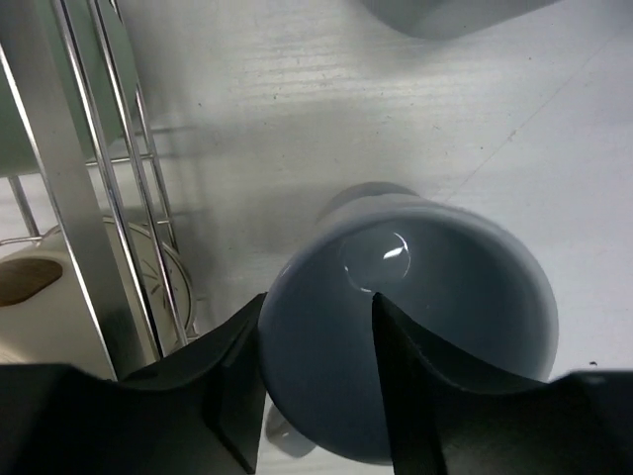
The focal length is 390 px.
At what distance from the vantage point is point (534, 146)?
17.7 centimetres

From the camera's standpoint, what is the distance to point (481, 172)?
0.182m

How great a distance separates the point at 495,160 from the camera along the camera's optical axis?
180 mm

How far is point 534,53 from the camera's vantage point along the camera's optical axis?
16.4 cm

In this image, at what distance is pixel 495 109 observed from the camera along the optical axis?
172 millimetres

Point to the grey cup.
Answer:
(445,328)

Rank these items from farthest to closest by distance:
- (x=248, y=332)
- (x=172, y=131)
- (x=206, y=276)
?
(x=206, y=276), (x=172, y=131), (x=248, y=332)

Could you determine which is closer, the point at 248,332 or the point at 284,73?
the point at 248,332

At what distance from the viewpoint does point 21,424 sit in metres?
0.031

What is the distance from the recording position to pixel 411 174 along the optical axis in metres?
0.183

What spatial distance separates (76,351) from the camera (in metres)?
0.105

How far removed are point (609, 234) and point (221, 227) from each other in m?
0.193

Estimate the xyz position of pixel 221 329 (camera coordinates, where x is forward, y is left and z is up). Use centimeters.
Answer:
(10.2, 2.7, -2.2)

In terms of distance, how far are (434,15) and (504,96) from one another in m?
0.046

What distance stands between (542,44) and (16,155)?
19.8 centimetres

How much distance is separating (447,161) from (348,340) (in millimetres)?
94

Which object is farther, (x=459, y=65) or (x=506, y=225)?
(x=506, y=225)

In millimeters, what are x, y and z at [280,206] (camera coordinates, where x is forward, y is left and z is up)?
(189, 21, 18)
